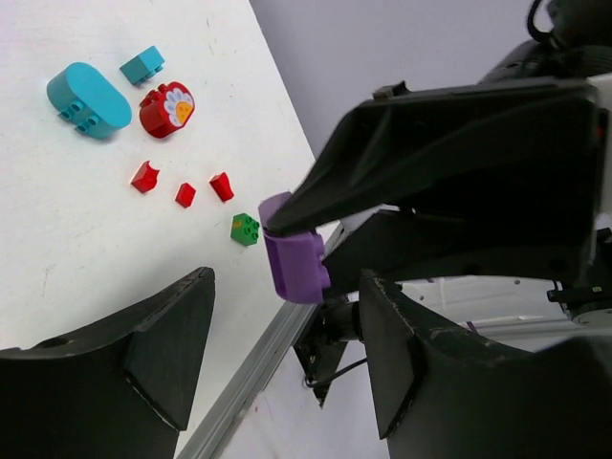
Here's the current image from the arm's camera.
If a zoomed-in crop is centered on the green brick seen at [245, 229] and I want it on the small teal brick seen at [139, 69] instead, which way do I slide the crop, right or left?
Left.
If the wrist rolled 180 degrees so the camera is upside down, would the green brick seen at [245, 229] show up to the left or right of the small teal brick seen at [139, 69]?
Left.
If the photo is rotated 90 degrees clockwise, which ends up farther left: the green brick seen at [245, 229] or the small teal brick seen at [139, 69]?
The green brick.
